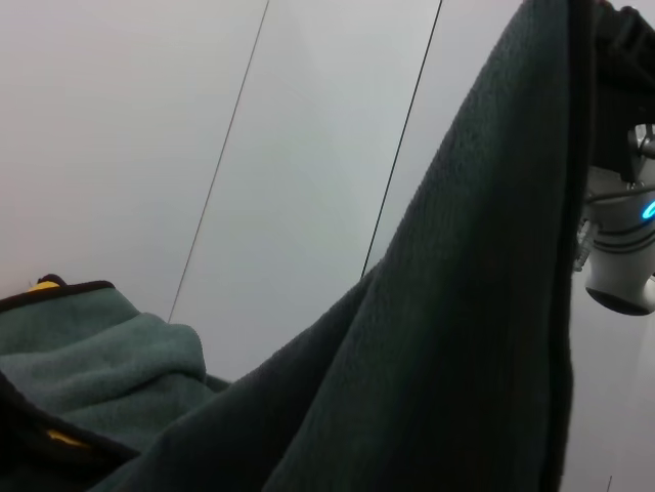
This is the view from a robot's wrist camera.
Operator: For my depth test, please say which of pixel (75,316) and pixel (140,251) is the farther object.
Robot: pixel (140,251)
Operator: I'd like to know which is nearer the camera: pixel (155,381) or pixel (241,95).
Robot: pixel (155,381)
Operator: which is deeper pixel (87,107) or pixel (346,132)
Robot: pixel (346,132)
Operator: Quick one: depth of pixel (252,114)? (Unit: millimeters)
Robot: 618
